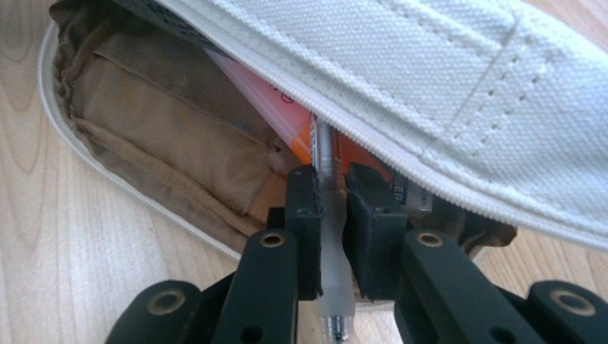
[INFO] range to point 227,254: 0.140 meters
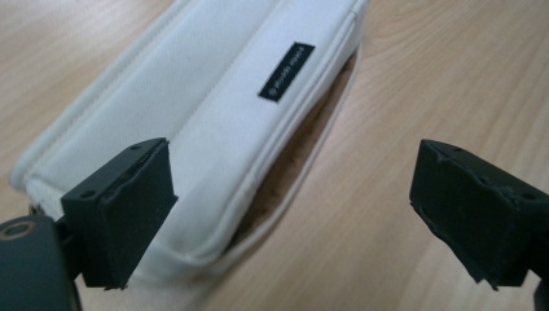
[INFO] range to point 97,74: 0.186 meters
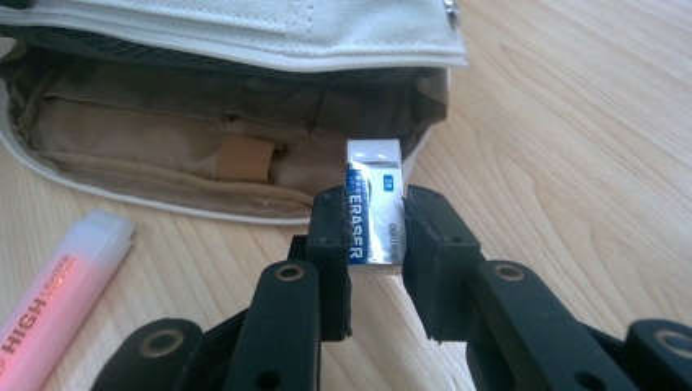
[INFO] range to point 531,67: 0.191 meters
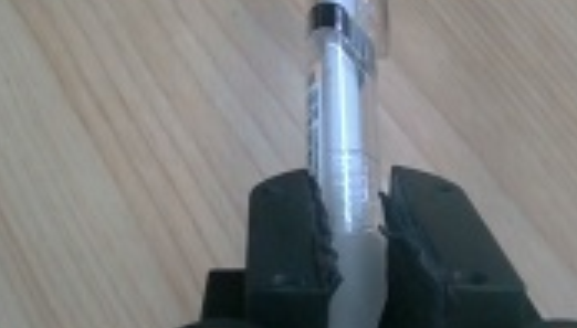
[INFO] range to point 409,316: 0.080 meters
